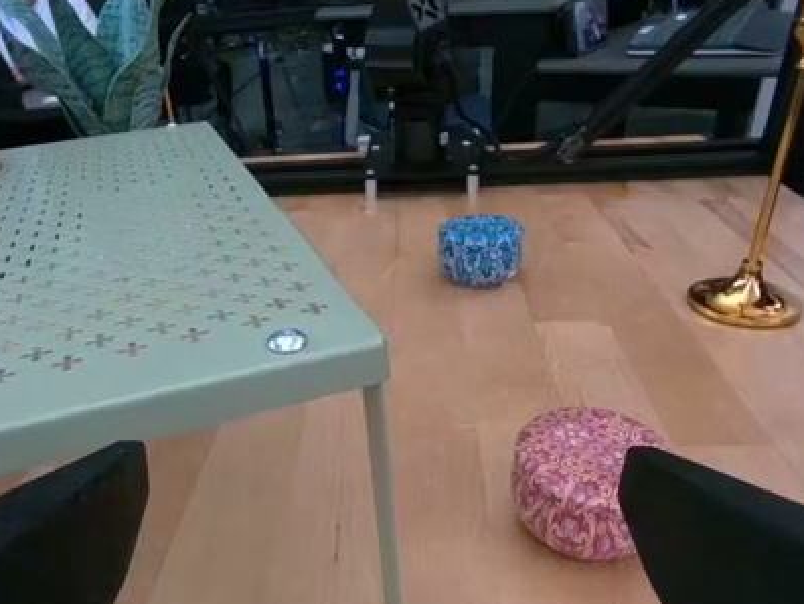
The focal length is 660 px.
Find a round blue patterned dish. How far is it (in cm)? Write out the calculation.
Location: (483, 236)
Opposite edges: (440, 251), (521, 251)
Size in pixels = 521 - 440 = 81 px
Real size: about 5.9 cm
Depth = focal length * real size / size in pixels = 660 * 5.9 / 81 = 48.1 cm
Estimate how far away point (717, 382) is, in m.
0.375
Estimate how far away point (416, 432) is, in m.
0.358
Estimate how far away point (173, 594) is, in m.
0.274
